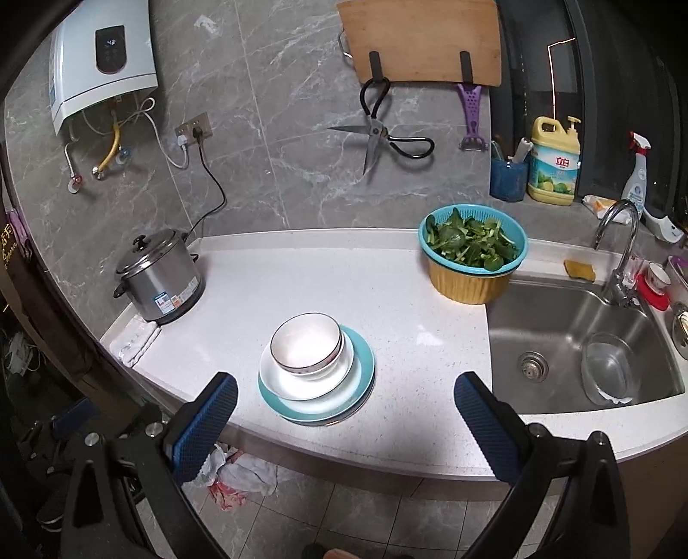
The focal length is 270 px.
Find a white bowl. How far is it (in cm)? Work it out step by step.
Location: (306, 342)
Endpoints: (278, 363), (336, 322)
Size in the image = sqrt((336 - 278)^2 + (363 - 322)^2) = 71 px
Actual size ≈ 11.2 cm
Distance from the camera = focal length * actual size / size in the image = 270 * 11.2 / 71 = 42.6 cm
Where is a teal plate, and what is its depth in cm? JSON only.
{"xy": [361, 350], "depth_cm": 46.9}
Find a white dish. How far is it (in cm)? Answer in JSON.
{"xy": [285, 385], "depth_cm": 38.8}
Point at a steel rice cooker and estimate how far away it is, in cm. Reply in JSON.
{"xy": [158, 274], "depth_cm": 58.5}
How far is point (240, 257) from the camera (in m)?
0.88
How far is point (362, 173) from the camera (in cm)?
66.0
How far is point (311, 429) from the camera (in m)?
0.41
